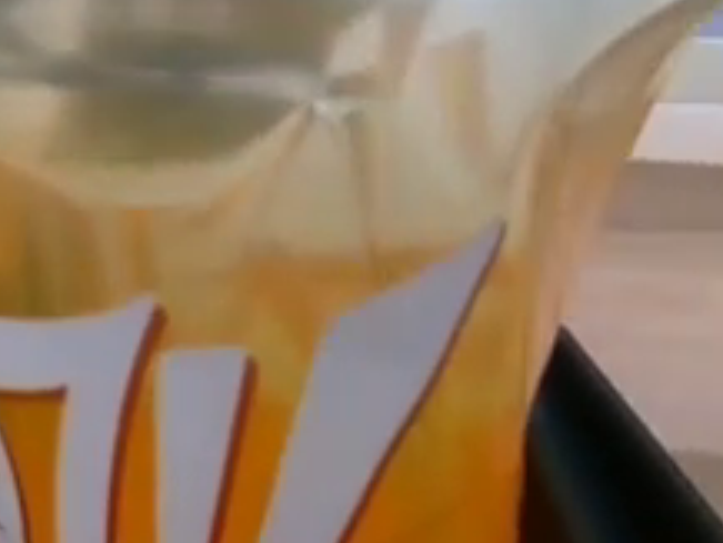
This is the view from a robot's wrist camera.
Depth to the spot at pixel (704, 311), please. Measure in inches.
roughly 20 in

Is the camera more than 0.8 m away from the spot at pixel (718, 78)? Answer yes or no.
no

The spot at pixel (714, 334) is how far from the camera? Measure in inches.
roughly 20 in

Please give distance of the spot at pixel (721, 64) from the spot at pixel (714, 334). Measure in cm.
roughly 13 cm

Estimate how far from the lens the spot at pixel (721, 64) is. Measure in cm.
roughly 42 cm

